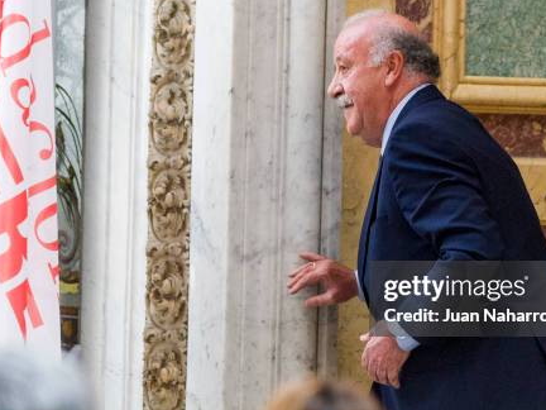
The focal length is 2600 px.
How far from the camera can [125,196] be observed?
750 cm

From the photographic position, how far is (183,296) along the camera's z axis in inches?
285

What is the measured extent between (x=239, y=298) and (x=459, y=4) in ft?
3.56

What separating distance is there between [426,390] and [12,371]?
9.66ft

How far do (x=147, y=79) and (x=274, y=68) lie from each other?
43 centimetres

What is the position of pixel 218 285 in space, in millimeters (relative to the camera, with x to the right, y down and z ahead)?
(-150, 219, 7087)

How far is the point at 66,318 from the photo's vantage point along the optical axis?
25.7 ft

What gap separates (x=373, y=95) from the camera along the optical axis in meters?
6.56

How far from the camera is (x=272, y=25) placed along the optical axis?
23.4 feet

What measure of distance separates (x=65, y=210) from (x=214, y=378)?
103cm

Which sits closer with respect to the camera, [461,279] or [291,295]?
[461,279]

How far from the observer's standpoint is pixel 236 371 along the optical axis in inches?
278

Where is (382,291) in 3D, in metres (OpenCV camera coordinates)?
(0.27, 0.21, 6.33)

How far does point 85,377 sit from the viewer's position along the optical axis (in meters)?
3.60

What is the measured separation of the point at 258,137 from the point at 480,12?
82cm

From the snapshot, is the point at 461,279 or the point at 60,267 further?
the point at 60,267

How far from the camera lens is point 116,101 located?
7.55m

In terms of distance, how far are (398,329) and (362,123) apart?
659 millimetres

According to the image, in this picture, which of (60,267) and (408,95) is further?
(60,267)

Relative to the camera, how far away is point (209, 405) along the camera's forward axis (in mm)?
7104

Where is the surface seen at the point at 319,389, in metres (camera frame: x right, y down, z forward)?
(0.06, 0.23, 3.27)
